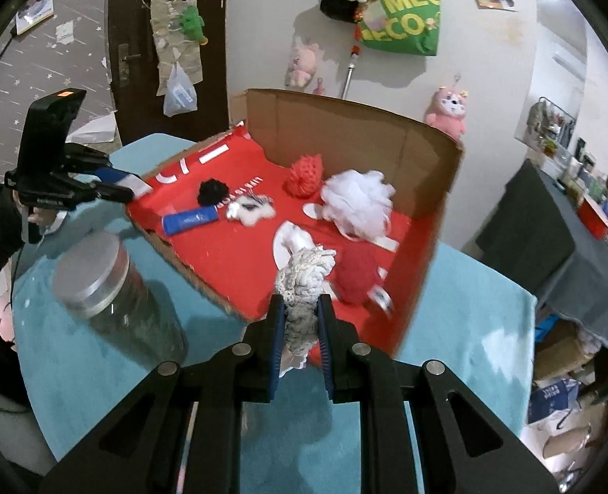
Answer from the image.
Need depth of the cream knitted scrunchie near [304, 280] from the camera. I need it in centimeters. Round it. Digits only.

12

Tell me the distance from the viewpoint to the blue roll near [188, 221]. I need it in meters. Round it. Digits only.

0.29

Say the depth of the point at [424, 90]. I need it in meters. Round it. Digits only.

0.82

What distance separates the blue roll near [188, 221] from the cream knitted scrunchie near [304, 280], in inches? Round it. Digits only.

9

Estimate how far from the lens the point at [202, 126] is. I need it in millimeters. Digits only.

1405

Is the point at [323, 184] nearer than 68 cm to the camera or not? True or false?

True.

